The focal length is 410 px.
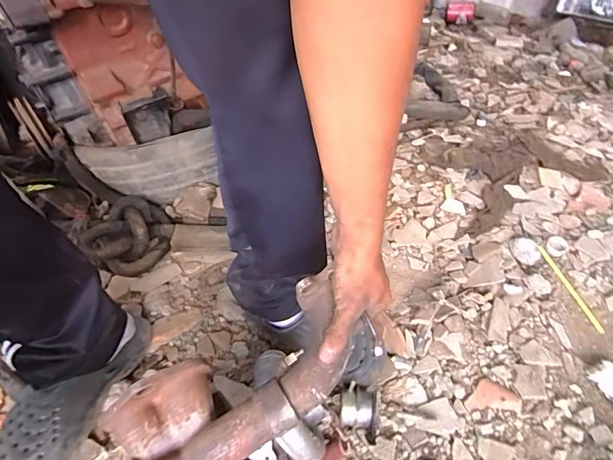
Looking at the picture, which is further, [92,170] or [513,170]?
[513,170]

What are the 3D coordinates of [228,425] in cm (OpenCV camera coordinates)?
(-7.0, 17.8, 37.7)

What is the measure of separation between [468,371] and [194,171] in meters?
0.670

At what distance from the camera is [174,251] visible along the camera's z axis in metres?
0.858

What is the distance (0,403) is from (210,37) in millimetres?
636

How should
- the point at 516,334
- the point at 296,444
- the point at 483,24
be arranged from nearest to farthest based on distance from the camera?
the point at 296,444 < the point at 516,334 < the point at 483,24

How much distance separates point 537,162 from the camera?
1103mm

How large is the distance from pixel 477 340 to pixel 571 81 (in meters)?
1.377

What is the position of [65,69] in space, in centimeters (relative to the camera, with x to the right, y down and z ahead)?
(-49.4, -33.1, 87.9)

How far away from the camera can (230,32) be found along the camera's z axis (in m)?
0.336

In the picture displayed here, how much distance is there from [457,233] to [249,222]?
56.6 centimetres

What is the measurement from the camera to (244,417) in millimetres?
377

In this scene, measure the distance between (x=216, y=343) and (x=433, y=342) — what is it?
1.206 feet

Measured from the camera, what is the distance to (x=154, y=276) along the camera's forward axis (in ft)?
2.704

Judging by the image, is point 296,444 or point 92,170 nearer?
point 296,444

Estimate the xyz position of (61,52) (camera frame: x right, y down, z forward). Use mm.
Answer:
(-477, -349, 835)

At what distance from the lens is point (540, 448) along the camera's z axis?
0.546m

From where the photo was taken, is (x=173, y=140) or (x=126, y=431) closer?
(x=126, y=431)

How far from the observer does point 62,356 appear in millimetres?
553

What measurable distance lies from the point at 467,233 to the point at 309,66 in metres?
0.709

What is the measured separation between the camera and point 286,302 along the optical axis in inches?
24.21

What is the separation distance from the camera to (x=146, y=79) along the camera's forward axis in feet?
3.028

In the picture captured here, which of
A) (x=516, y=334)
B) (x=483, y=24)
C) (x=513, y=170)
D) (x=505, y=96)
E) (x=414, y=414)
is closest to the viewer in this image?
(x=414, y=414)
